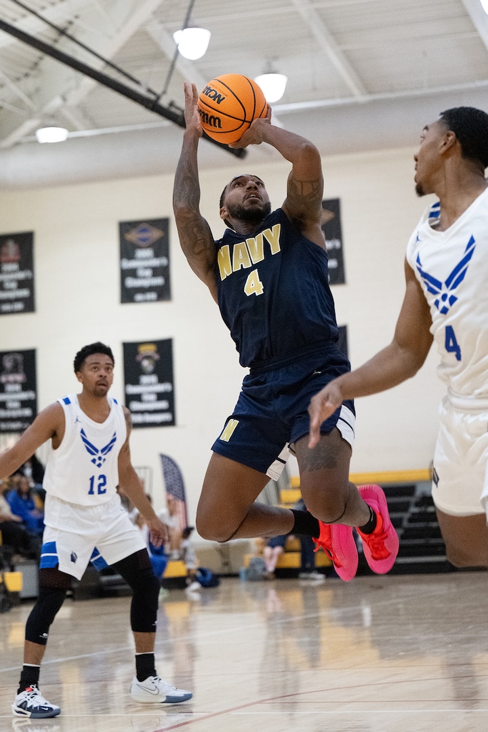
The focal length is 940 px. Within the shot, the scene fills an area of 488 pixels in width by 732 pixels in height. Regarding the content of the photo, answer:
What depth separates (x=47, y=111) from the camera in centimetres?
1520

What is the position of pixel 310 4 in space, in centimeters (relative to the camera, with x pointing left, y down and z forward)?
(-93, -510, 1326)

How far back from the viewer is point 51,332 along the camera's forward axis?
1838 cm

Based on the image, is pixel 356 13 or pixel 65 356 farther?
pixel 65 356

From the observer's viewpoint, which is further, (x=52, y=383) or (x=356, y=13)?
(x=52, y=383)

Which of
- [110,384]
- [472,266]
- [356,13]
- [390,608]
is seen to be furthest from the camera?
[356,13]

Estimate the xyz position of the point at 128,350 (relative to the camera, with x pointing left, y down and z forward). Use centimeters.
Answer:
(219, -30, 1786)

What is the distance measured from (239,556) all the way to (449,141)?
14.5 m

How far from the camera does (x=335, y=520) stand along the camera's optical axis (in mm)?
4246

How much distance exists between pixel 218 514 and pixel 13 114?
13934 millimetres

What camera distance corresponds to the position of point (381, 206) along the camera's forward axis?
1683cm

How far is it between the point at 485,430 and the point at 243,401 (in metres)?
1.65

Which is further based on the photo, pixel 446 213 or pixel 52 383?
pixel 52 383

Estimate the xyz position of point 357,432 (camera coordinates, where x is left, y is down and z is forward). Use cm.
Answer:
(-202, 119, 1673)

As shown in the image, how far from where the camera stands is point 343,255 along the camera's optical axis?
16891 millimetres

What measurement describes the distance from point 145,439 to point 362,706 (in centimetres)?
1328

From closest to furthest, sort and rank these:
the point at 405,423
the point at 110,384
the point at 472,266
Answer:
the point at 472,266
the point at 110,384
the point at 405,423

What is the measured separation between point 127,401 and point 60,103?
5589mm

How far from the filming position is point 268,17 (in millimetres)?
13797

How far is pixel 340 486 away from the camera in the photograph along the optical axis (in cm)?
408

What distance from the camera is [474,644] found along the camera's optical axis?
661 cm

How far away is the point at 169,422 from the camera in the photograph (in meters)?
17.6

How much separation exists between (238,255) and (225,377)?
12777 mm
